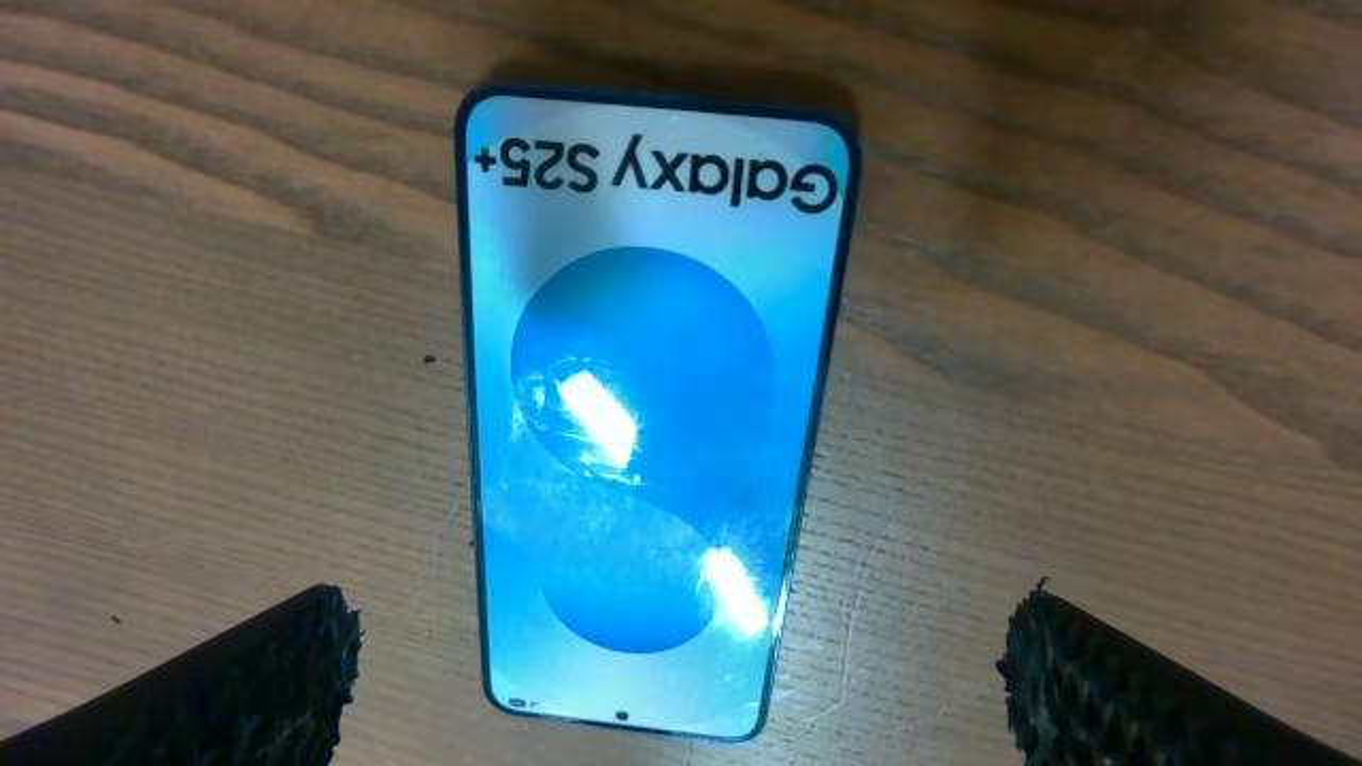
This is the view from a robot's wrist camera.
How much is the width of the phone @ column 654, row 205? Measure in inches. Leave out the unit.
2.9
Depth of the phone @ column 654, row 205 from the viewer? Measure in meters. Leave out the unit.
0.131
